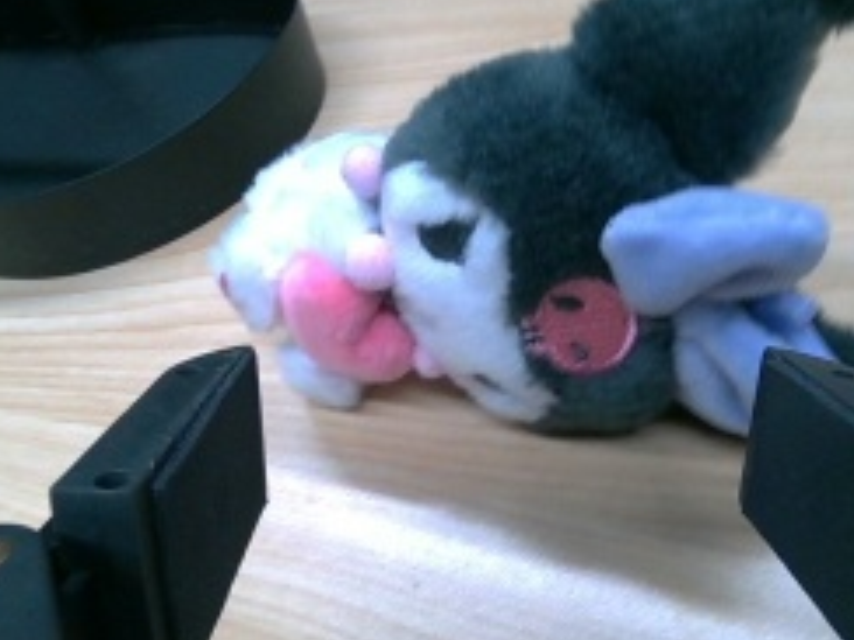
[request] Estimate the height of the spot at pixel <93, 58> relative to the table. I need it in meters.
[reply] 0.000m.
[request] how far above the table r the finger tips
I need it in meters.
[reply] 0.043m.
